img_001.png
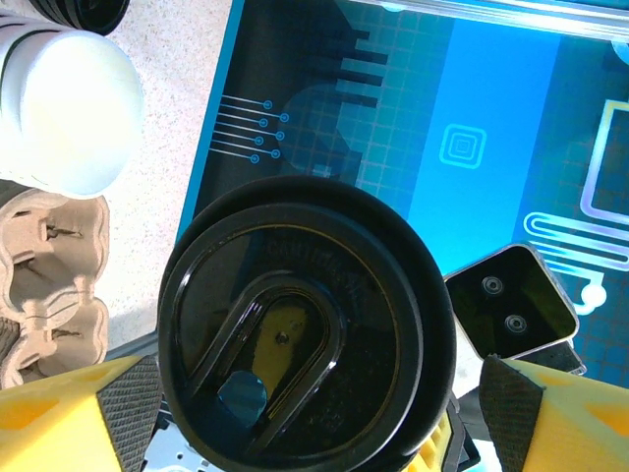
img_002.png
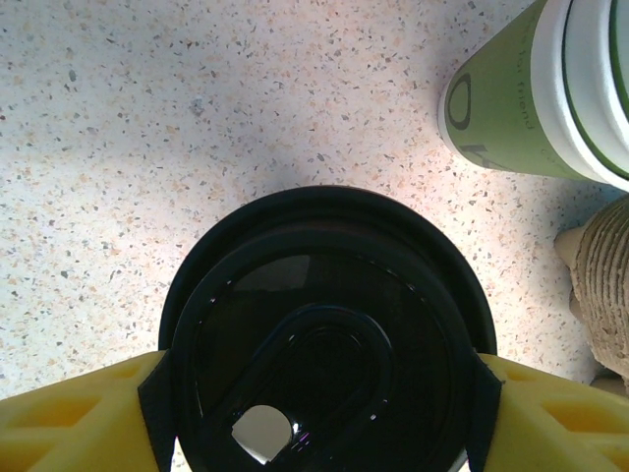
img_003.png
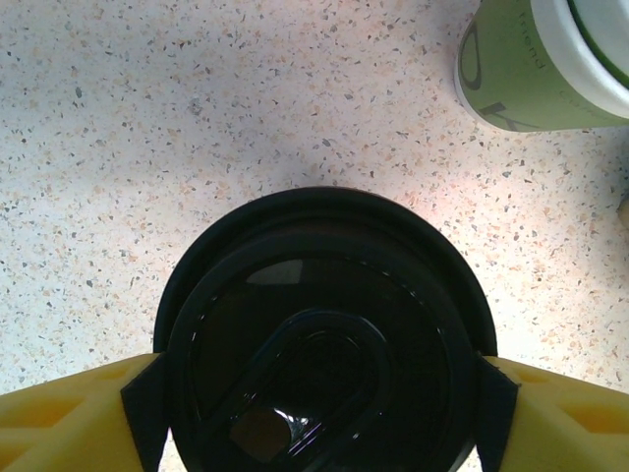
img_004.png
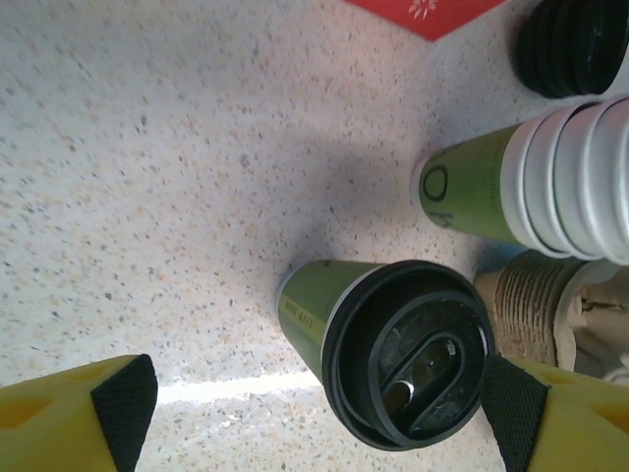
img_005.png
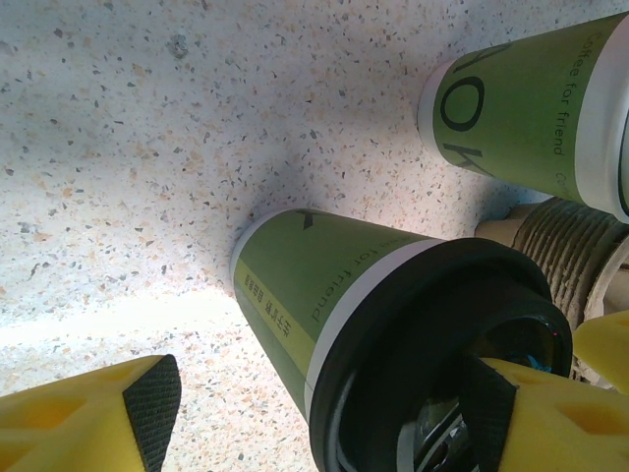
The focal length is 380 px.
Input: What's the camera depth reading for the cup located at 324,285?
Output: 11.2 cm
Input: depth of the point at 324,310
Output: 10.6 cm
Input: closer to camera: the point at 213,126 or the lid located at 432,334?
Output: the lid located at 432,334
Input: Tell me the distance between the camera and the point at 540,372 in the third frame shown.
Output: 7.9 cm
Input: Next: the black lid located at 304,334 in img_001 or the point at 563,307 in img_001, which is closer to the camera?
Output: the black lid located at 304,334 in img_001
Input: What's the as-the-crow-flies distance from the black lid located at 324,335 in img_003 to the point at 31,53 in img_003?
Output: 22.6 cm
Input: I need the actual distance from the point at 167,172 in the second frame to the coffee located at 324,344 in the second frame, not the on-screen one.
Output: 16.0 cm
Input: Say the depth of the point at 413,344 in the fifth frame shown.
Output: 9.0 cm
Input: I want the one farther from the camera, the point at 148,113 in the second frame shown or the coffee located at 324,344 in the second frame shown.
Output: the point at 148,113 in the second frame shown
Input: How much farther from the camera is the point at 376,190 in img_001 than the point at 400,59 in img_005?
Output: 52.1 cm
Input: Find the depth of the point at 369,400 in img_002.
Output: 8.4 cm
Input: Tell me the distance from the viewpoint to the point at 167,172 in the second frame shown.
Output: 20.9 cm
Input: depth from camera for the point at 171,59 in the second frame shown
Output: 20.1 cm
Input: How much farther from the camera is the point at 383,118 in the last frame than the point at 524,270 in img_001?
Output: 5.6 cm
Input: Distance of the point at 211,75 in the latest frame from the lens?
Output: 16.1 cm
